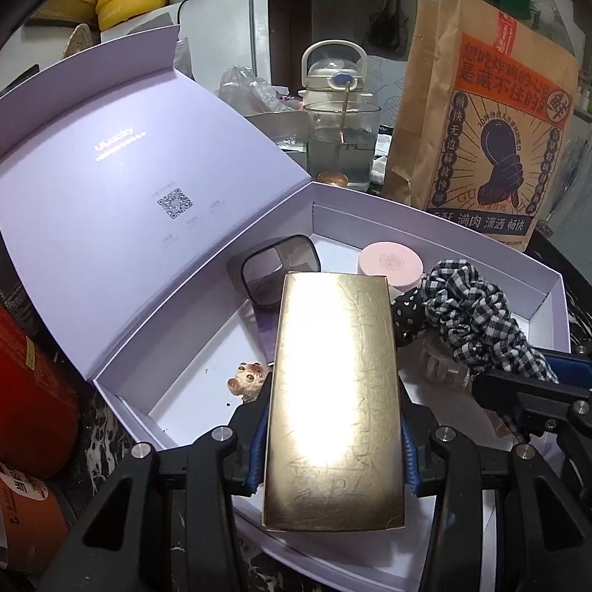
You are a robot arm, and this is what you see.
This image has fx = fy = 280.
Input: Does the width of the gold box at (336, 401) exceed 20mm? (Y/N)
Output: Y
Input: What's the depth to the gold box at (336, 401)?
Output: 89mm
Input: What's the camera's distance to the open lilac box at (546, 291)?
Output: 172mm
